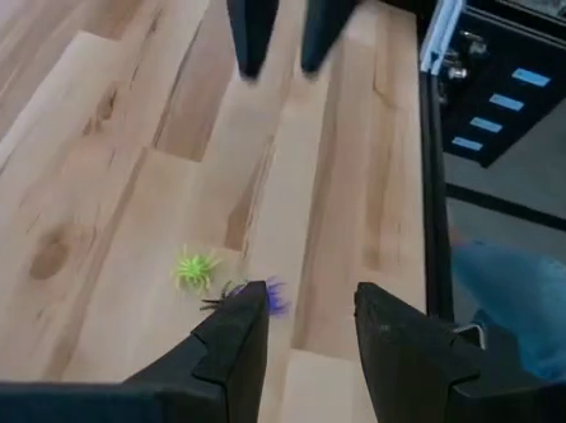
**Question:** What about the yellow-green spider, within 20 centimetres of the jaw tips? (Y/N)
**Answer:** Y.

